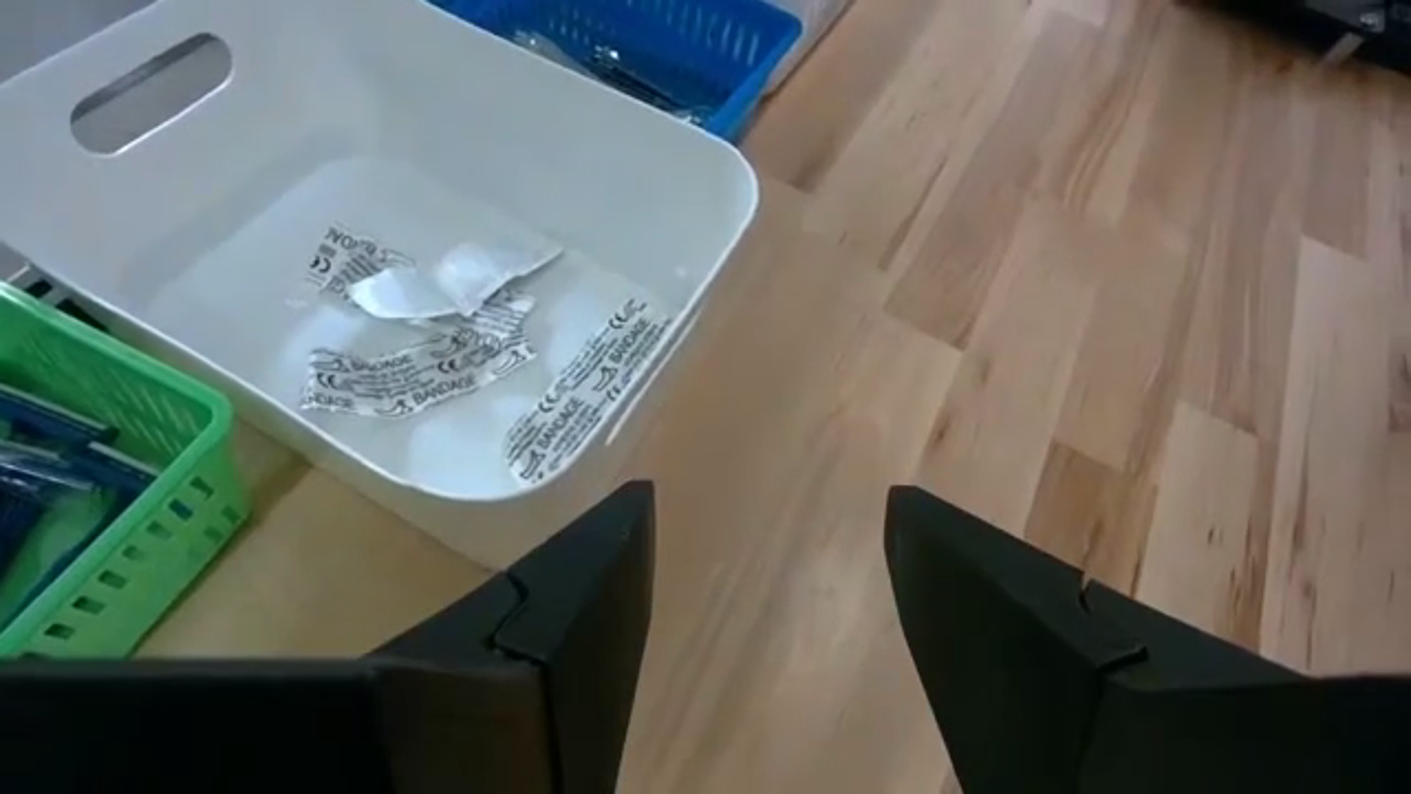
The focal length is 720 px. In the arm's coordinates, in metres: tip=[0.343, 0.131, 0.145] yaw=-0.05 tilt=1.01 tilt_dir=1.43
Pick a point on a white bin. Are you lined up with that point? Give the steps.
White bin: at (706, 199)
Where the gripper would land, going straight down: (684, 729)
Gap right in the picture ≈ -0.006 m (as if seen from straight overhead; perspective puts the point's pixel right of the landing spot)
Gap up in the picture ≈ 0.143 m
Picture right, in the arm's axes = (cos(yaw), sin(yaw)) = (cos(-0.05), sin(-0.05)) = (0.999, -0.050)
Picture up, in the arm's axes = (-sin(yaw), cos(yaw)) = (0.050, 0.999)
Move = gap right · picture right + gap up · picture up = -0.006 · (0.999, -0.050) + 0.143 · (0.050, 0.999) = (0.001, 0.143) m
Goal = tip + move = (0.343, 0.131) + (0.001, 0.143) = (0.344, 0.274) m
Length of the move = √(0.001² + 0.143²) = 0.143 m
Lined up (within 0.02 m)? 0.143 ≥ 0.02, so no
